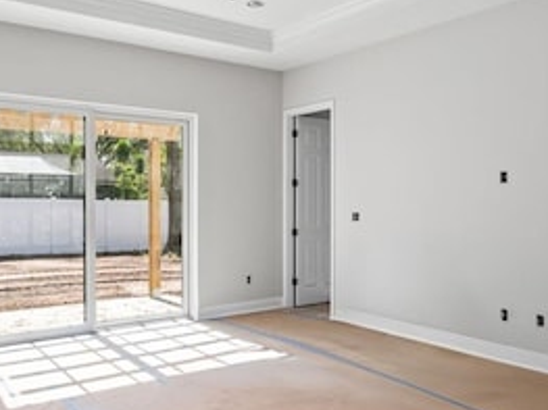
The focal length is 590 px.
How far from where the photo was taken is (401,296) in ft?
19.1

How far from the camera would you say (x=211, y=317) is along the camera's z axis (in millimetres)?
6681

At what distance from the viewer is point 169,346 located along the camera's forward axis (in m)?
5.45

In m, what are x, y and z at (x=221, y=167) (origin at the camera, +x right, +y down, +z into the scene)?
(-0.59, -0.43, 6.79)

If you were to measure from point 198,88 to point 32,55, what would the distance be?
1.77m

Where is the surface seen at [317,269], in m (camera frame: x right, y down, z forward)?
(0.57, 0.82, 7.60)

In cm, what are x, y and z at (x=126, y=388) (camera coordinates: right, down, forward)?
(-105, 131, 428)

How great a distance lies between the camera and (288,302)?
7.29m

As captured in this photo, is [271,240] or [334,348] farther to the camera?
[271,240]

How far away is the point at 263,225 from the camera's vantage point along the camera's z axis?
714cm

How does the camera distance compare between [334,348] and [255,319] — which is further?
[255,319]

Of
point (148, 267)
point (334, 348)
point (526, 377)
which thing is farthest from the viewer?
point (148, 267)

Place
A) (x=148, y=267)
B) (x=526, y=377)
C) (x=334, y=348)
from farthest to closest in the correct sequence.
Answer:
1. (x=148, y=267)
2. (x=334, y=348)
3. (x=526, y=377)

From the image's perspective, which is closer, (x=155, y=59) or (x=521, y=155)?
(x=521, y=155)

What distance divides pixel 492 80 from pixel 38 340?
469 cm

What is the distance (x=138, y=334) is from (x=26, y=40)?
9.75ft

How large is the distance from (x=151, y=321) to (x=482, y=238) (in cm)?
352

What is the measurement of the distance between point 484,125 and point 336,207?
6.78 ft

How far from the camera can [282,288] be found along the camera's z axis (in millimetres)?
7298

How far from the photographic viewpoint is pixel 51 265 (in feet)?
18.8

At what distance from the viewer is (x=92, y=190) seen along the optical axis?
591 centimetres

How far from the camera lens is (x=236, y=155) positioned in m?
6.90

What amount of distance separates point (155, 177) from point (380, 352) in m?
3.03
